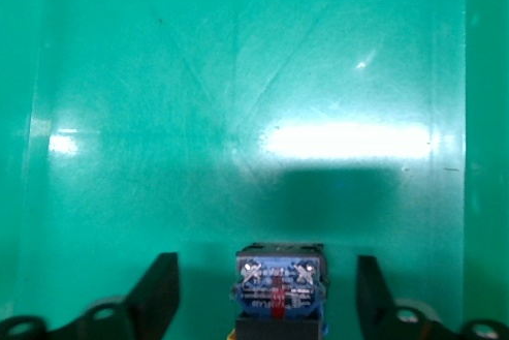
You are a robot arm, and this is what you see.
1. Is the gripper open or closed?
Open
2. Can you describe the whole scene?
The view looks down into what appears to be a mostly empty green bin with a glossy surface reflecting bright light. At the bottom edge, two black gripper fingers sit on either side of a small blue and black object with white and red markings.
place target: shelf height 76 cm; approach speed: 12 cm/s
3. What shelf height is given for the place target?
76 cm
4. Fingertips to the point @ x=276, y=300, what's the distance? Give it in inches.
approximately 0.6 inches
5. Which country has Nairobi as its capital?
Kenya
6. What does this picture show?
It shows a green, shiny surface seen from above, with black gripper fingers at the bottom and a small blue and black object with white and red markings between them.
